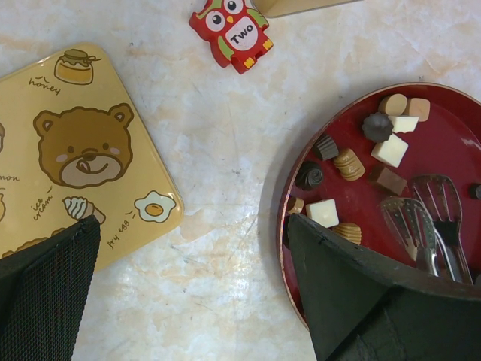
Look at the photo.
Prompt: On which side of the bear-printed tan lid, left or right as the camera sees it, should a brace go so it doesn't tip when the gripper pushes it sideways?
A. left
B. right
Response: A

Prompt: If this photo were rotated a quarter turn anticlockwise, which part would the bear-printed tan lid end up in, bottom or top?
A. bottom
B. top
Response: A

